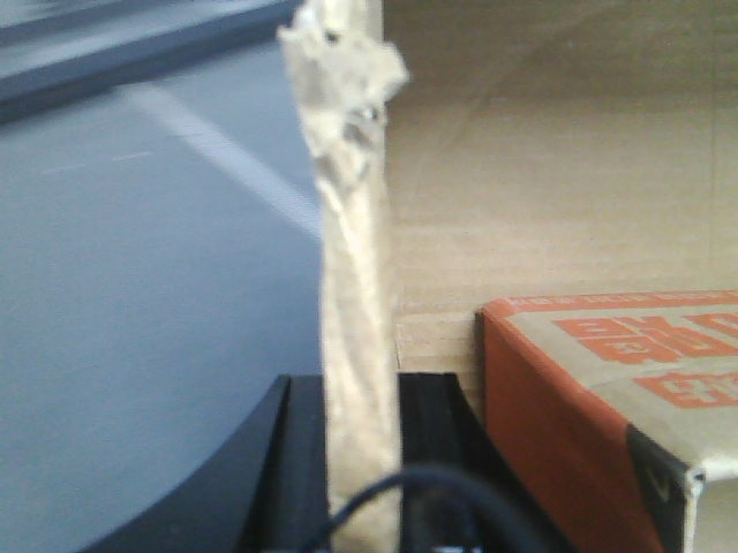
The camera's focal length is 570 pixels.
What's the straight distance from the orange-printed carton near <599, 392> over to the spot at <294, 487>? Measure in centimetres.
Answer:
around 10.9 centimetres
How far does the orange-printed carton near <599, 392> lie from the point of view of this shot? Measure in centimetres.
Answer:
around 15.9 centimetres
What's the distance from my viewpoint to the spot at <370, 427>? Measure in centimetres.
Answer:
around 7.5 centimetres
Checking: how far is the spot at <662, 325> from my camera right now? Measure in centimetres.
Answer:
around 22.8 centimetres
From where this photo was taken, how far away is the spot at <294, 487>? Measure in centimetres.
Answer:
around 8.1 centimetres
